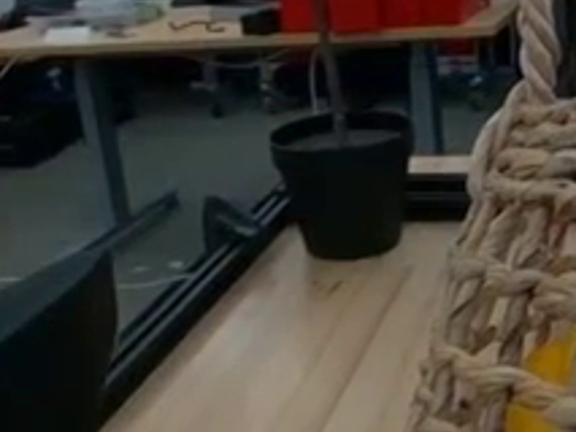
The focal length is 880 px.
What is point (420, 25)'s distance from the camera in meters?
2.38

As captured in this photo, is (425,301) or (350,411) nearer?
(350,411)

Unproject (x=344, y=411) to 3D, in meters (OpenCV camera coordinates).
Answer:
(0.034, 0.111, 0.510)

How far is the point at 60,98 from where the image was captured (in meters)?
4.64

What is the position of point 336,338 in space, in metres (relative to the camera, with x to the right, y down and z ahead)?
(0.034, 0.081, 0.593)

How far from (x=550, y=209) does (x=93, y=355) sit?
121 mm

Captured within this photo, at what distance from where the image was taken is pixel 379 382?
535 mm

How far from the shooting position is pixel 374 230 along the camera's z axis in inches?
27.71

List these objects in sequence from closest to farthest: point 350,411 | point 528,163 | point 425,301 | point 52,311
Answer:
point 52,311 → point 528,163 → point 350,411 → point 425,301

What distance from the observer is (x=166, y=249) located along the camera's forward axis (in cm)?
328.6

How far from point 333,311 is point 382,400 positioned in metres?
0.12

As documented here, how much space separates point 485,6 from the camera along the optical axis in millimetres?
2505

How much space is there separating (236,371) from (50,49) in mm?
2444

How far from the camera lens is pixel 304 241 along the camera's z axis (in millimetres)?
733

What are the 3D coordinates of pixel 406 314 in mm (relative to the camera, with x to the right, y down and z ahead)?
(83, 68, 608)

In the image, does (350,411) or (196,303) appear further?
(196,303)

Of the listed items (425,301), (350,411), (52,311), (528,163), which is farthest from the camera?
(425,301)

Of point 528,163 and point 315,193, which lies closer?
point 528,163

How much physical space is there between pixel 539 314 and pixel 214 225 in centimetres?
60.9

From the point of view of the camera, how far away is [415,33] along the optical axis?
2.32 metres

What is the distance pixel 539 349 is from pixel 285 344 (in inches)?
16.13

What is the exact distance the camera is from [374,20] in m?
2.39

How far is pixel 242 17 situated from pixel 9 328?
2664 mm
